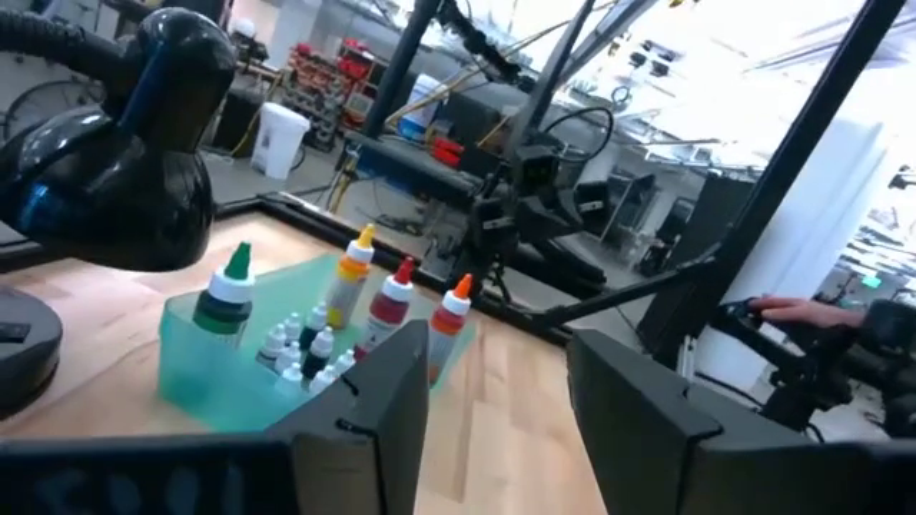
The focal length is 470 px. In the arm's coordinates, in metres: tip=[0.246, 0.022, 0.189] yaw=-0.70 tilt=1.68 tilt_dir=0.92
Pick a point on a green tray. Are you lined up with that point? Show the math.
Green tray: at (218, 384)
Spot straight below the gripper: below the picture
Gap right in the picture ≈ -0.119 m
Gap up in the picture ≈ 0.191 m
Picture right, in the arm's axes = (cos(yaw), sin(yaw)) = (cos(-0.70), sin(-0.70)) = (0.765, -0.644)
Picture up, in the arm's axes = (-sin(yaw), cos(yaw)) = (0.644, 0.765)
Move = gap right × picture right + gap up × picture up = -0.119 × (0.765, -0.644) + 0.191 × (0.644, 0.765) = (0.032, 0.223) m
Target = tip + move = (0.246, 0.022) + (0.032, 0.223) = (0.278, 0.245) m
Distance to move = √(0.032² + 0.223²) = 0.225 m
Lined up (within 0.02 m)? 0.225 ≥ 0.02, so no
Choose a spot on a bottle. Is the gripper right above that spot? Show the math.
Bottle: at (221, 315)
Spot straight below the gripper: below the picture
Gap right in the picture ≈ -0.141 m
Gap up in the picture ≈ 0.212 m
Picture right, in the arm's axes = (cos(yaw), sin(yaw)) = (cos(-0.70), sin(-0.70)) = (0.765, -0.644)
Picture up, in the arm's axes = (-sin(yaw), cos(yaw)) = (0.644, 0.765)
Move = gap right × picture right + gap up × picture up = -0.141 × (0.765, -0.644) + 0.212 × (0.644, 0.765) = (0.029, 0.253) m
Target = tip + move = (0.246, 0.022) + (0.029, 0.253) = (0.275, 0.275) m
Distance to move = √(0.029² + 0.253²) = 0.255 m
Lined up (within 0.02 m)? 0.255 ≥ 0.02, so no
